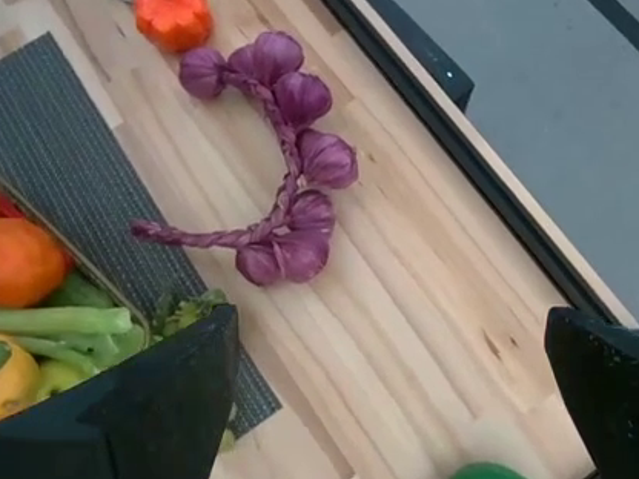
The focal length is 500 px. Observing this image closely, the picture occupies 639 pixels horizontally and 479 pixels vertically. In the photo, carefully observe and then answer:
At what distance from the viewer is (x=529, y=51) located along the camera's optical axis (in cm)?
147.6

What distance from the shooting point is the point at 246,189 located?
0.509 meters

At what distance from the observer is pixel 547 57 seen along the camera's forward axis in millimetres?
1468

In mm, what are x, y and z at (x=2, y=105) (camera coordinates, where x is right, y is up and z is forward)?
(-339, 144, 554)

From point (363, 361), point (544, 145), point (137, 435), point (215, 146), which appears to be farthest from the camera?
point (544, 145)

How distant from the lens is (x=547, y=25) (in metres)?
1.497

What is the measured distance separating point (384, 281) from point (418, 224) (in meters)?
0.066

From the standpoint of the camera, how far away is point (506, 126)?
141.8 centimetres

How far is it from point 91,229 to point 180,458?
1.571 ft

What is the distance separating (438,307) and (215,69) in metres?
0.315

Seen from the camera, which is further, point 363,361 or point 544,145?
point 544,145

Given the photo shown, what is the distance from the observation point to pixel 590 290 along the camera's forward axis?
1.457 feet

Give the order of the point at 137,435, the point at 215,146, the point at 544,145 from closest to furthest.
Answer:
1. the point at 137,435
2. the point at 215,146
3. the point at 544,145

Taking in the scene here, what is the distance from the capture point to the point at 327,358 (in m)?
0.460

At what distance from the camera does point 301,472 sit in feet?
1.433

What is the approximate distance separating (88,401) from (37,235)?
424mm

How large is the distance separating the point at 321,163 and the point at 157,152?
198 mm

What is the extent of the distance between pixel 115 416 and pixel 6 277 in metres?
0.418

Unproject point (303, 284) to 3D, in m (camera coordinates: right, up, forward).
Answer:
(-0.015, -0.043, 0.479)

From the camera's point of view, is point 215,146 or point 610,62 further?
point 610,62

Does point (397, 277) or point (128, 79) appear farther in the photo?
point (128, 79)

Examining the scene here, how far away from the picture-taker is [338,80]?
0.532 m

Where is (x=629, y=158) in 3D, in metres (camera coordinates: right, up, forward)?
(0.891, 0.232, 1.375)
